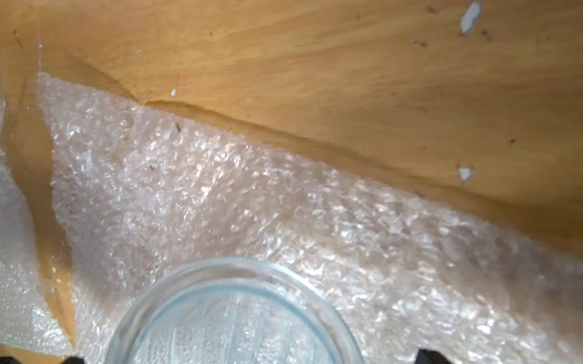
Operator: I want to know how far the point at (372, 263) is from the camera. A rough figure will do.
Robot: Close to 6 inches.
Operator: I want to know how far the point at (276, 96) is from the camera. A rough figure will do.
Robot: Close to 6 inches.
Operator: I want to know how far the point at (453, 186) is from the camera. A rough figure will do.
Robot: Close to 5 inches.
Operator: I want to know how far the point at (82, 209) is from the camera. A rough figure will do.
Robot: Close to 10 inches.
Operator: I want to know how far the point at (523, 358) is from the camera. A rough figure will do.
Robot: Close to 5 inches.
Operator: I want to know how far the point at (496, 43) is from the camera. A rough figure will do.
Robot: Close to 4 inches.
